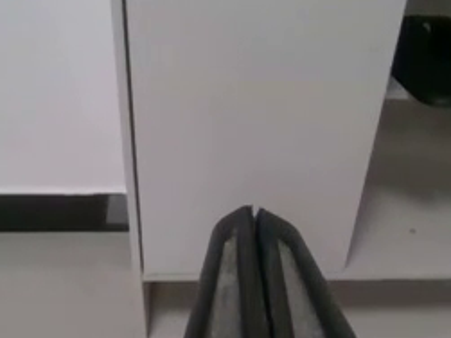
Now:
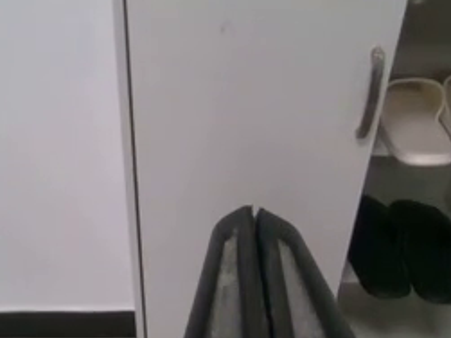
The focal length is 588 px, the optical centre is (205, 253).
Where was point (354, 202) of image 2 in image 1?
out of view
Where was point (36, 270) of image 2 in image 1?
[7, 136]
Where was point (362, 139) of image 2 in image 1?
out of view
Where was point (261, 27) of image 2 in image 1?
out of view
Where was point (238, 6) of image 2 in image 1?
out of view
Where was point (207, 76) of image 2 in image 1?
out of view
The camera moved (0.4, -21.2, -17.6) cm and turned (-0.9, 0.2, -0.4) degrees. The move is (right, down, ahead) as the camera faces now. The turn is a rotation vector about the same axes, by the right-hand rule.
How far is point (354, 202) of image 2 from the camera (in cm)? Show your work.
In image 1: out of view, so can't triangulate
Estimated depth ≈ 61.3 cm
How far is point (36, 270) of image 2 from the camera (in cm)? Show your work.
In image 1: (7, 136)
Lens distortion: small
Corrected for the turn = (7, 136) rotated by (0.9, -0.2, 0.4) degrees = (5, 125)
Shift in y = 125 - 270 = -145 px
Pixels from centre = 125 - 253 = -128 px
Depth = (focal length · move down - pixels from centre · move ahead) / shift = (588 · (-21.2) - (-128) · (-17.6)) / (-145) = (-12465.6 - 2252.8) / (-145) = -14718.4 / (-145) = 101.5 cm
